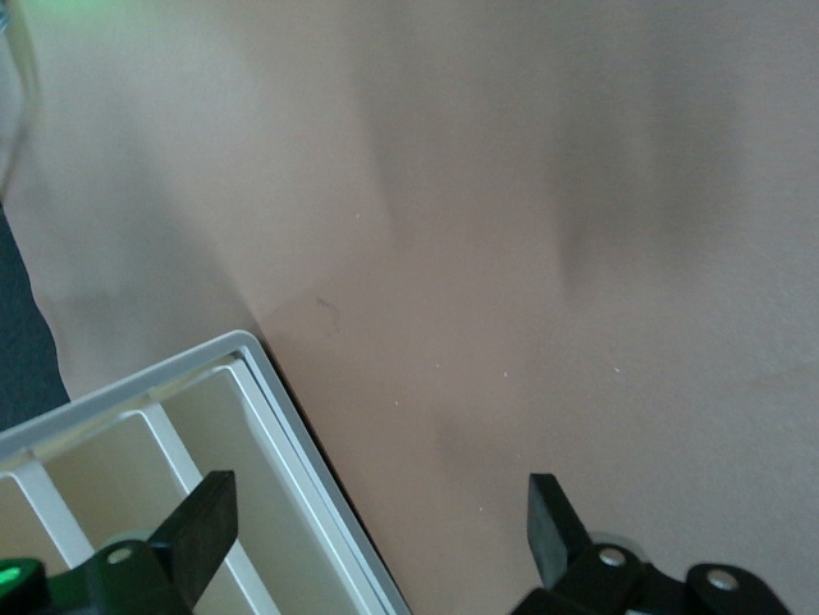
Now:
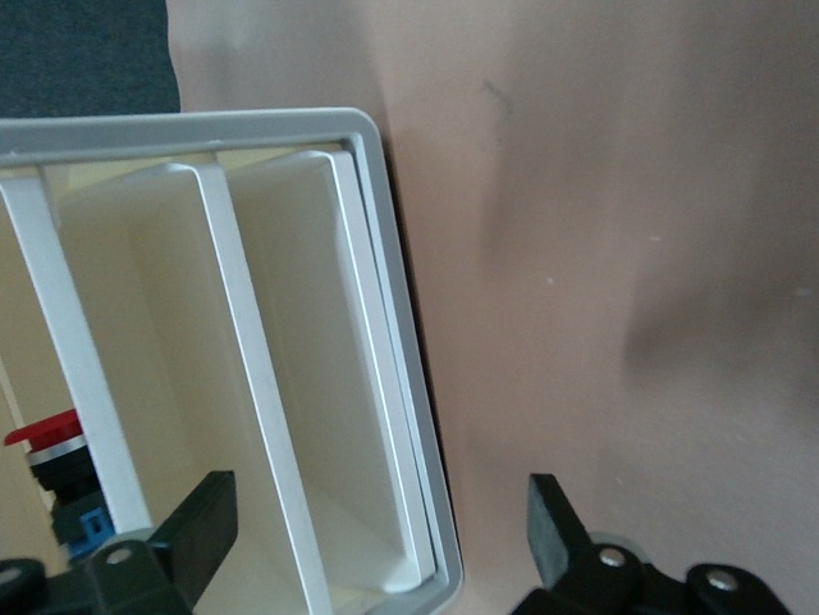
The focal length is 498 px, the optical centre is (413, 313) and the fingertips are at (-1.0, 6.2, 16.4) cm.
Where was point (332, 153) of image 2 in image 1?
[229, 364]
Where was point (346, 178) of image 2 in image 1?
[243, 377]
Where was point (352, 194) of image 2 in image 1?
[251, 385]
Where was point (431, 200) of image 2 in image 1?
[307, 372]
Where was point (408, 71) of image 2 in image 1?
[266, 298]
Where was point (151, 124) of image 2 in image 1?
[106, 394]
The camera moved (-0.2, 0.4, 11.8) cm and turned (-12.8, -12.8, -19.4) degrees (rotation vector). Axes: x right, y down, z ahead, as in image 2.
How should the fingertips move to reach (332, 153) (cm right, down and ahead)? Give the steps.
Match in image 1: (229, 364)
Lens distortion: small
Corrected for the turn = (229, 364) rotated by (12.8, 12.8, 19.4) degrees = (357, 211)
Shift in y = 211 - 153 = 58 px
Pixels from centre = 211 - 313 = -102 px
Depth = (focal length * move down - pixels from centre * move ahead) / shift = (498 * 0.4 - (-102) * 11.8) / 58 = (199.2 - (-1203.6)) / 58 = 1402.8 / 58 = 24.2 cm
Right of the camera = (x - centre x) * depth / focal length = (332 - 413) * 24.2 / 498 = -3.9 cm
Down from the camera = (y - centre y) * depth / focal length = (153 - 313) * 24.2 / 498 = -7.8 cm
From the fingertips = (right, down, depth) - fingertips = (-3.9, -7.8, 24.2) - (-1.0, 6.2, 16.4) = (-2.9, -14.0, 7.8) cm
If I closed now, would that point be between the fingertips? no
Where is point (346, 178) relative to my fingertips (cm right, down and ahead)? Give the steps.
Match in image 1: (243, 377)
Lens distortion: small
Corrected for the turn = (243, 377) rotated by (12.8, 12.8, 19.4) degrees = (365, 227)
Shift in y = 227 - 178 = 49 px
Pixels from centre = 227 - 313 = -86 px
Depth = (focal length * move down - pixels from centre * move ahead) / shift = (498 * 0.4 - (-86) * 11.8) / 49 = (199.2 - (-1014.8)) / 49 = 1214 / 49 = 24.8 cm
Right of the camera = (x - centre x) * depth / focal length = (346 - 413) * 24.8 / 498 = -3.3 cm
Down from the camera = (y - centre y) * depth / focal length = (178 - 313) * 24.8 / 498 = -6.7 cm
From the fingertips = (right, down, depth) - fingertips = (-3.3, -6.7, 24.8) - (-1.0, 6.2, 16.4) = (-2.3, -12.9, 8.4) cm
If I closed now, would that point be between the fingertips? no
